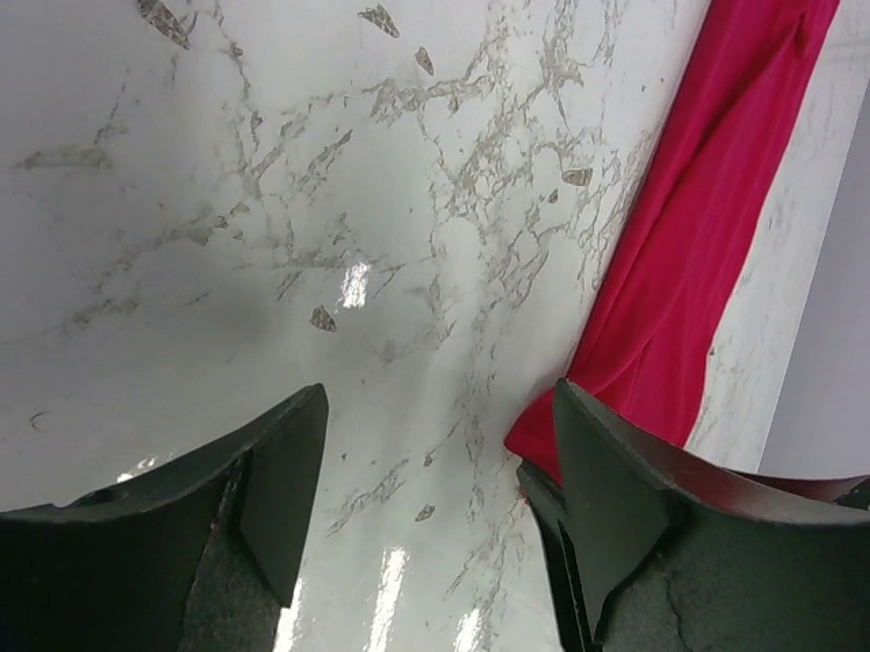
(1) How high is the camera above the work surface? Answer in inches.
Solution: 5.5 inches.
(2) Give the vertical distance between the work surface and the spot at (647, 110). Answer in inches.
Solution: 0.0 inches.
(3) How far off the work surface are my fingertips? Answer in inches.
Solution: 1.6 inches.
